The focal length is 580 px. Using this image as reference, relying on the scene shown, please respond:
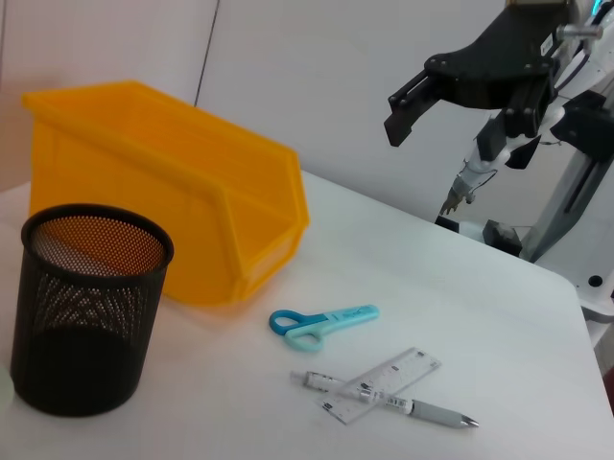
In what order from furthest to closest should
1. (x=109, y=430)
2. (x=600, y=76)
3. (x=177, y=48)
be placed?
1. (x=600, y=76)
2. (x=177, y=48)
3. (x=109, y=430)

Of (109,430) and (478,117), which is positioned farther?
(478,117)

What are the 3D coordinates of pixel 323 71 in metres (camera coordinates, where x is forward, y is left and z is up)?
(0.837, -0.033, 0.230)

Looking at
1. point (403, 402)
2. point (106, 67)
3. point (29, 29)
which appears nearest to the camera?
point (403, 402)

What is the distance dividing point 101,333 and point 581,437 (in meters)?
0.397

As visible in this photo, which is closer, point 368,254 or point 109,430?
point 109,430

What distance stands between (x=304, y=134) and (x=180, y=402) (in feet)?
1.836

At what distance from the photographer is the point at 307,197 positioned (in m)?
0.774

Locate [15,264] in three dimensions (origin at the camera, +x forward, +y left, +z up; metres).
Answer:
(0.465, 0.225, -0.025)

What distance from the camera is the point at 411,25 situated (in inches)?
30.82

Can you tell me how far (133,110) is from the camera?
57.2cm

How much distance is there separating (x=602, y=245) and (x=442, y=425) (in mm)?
1716

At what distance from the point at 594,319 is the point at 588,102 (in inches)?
28.26

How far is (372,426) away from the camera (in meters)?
0.424

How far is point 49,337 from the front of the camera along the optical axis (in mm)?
331

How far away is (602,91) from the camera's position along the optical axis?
1847 mm

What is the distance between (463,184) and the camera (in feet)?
6.585

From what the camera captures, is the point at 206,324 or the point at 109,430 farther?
the point at 206,324

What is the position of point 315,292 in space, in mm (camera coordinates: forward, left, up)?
(563, -14, -59)

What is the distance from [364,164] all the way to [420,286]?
0.278 metres

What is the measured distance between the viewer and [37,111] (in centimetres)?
45.5

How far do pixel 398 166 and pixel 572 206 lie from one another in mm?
1318

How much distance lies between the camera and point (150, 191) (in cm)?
44.5
